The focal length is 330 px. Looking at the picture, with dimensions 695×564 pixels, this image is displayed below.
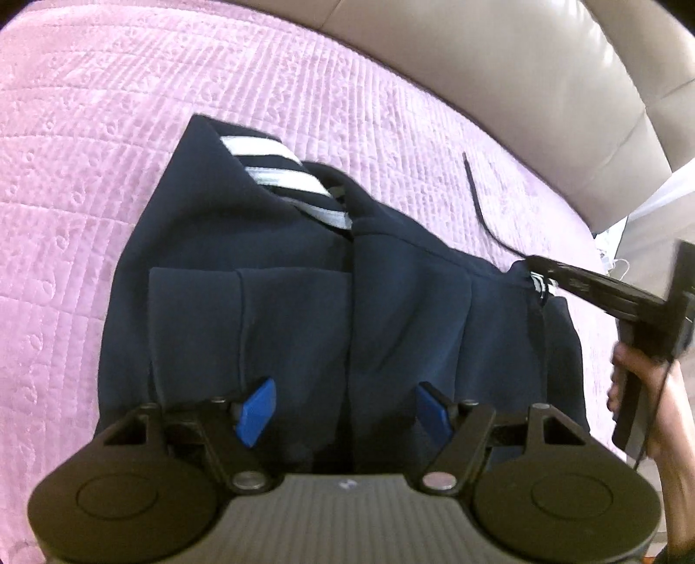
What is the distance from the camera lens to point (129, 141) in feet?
0.641

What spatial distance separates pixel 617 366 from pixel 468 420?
0.980 feet

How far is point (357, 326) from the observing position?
0.186m

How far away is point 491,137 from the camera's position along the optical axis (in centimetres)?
50.7

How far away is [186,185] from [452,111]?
49.5 centimetres

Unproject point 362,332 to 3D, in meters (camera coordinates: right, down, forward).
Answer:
(0.009, 0.014, 0.186)

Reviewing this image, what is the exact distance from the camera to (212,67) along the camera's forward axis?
25.4 cm

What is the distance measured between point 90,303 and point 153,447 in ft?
0.500

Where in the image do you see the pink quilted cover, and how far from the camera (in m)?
(87, 174), 0.173 m

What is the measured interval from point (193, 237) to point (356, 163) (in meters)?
0.203

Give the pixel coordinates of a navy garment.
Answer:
(304, 313)

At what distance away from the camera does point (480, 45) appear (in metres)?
0.337

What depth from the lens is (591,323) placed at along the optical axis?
19.95 inches

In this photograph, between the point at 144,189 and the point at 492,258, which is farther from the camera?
the point at 492,258

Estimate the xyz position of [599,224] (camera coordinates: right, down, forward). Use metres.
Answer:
(0.756, -0.249, 0.726)

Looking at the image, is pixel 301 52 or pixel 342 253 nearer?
pixel 342 253

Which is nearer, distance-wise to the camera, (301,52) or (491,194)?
(301,52)

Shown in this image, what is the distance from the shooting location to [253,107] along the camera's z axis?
264 millimetres

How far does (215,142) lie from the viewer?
0.523 ft
